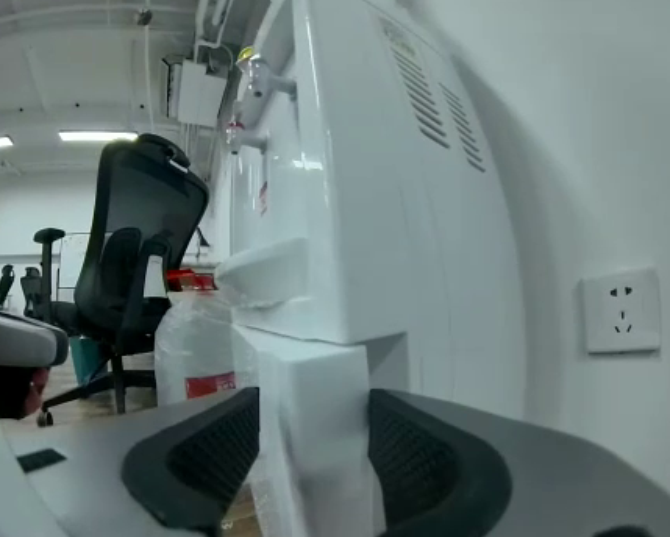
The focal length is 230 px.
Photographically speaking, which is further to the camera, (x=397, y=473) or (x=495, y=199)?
(x=495, y=199)

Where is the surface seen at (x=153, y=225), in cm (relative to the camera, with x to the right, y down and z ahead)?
(-67.5, -16.4, 73.4)

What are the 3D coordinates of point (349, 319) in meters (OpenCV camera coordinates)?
(0.006, 0.023, 0.104)

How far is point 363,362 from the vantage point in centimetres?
9.7

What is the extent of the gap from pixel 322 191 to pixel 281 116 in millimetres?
210

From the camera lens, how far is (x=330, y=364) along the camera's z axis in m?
0.093

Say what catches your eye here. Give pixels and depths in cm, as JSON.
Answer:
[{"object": "door", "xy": [303, 366], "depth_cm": 8.8}, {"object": "office chair", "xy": [139, 253], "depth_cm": 67.6}]

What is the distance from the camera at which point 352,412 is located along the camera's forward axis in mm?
95

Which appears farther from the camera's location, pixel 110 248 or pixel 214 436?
pixel 110 248

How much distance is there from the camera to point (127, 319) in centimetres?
58.6

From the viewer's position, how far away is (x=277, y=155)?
0.849 feet

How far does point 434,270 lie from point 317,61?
156mm

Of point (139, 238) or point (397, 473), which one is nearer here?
point (397, 473)

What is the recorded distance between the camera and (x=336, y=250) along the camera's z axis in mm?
108

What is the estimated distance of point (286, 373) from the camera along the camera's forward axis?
87 mm

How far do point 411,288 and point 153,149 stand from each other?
95.7 centimetres

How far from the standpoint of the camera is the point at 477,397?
0.455 feet

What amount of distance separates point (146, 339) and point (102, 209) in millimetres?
456
